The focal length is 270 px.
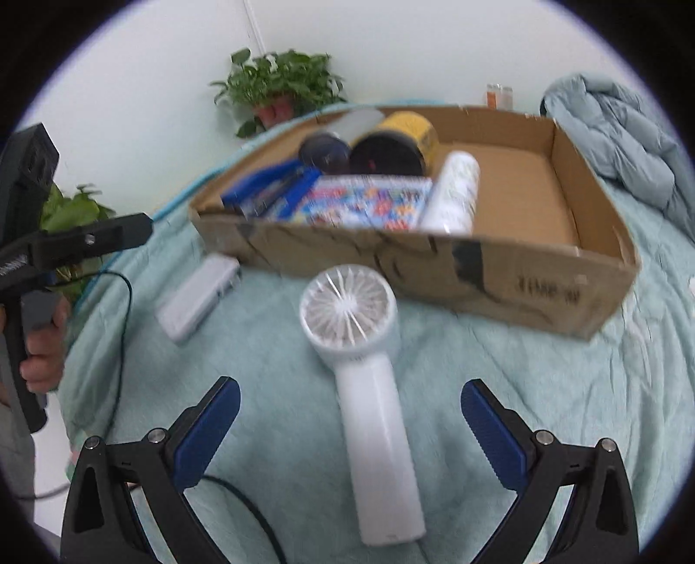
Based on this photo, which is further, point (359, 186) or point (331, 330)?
point (359, 186)

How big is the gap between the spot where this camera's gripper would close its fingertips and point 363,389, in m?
0.017

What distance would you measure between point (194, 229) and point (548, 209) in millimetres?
485

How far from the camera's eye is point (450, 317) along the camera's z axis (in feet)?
0.608

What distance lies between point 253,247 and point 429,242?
0.536 ft

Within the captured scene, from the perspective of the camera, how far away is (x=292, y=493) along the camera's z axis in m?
0.124

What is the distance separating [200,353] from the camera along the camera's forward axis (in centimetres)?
20.3

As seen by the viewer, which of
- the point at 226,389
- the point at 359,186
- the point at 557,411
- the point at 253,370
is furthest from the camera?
the point at 359,186

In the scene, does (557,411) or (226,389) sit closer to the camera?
(226,389)

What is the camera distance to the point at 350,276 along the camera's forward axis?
171mm

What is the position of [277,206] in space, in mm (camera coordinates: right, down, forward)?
(-77, -98, 270)

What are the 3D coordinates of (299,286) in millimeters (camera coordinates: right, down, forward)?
(-44, -9, 235)

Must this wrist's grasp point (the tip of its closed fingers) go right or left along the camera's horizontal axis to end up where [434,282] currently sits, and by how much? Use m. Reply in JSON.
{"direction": "right", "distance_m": 0.055}

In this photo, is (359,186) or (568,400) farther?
(359,186)

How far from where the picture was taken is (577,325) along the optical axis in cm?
13.0

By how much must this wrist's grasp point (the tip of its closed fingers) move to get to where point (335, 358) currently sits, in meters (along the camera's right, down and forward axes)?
(-0.009, -0.002, 0.022)

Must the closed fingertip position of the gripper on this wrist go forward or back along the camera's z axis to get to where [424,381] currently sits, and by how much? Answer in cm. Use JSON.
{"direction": "forward", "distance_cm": 3.0}

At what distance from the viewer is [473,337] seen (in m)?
0.171

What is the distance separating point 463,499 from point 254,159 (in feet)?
1.423

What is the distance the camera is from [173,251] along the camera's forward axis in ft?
1.084

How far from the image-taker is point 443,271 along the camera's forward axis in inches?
6.29

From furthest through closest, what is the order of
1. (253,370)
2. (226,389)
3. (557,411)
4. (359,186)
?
(359,186), (253,370), (557,411), (226,389)

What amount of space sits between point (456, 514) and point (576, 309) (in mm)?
139

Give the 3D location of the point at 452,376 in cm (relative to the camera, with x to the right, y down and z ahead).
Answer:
(6.6, 5.0, 15.7)

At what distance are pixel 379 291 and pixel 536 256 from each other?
0.093 m

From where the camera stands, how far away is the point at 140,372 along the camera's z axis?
0.651 feet

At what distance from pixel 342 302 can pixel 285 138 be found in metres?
0.353
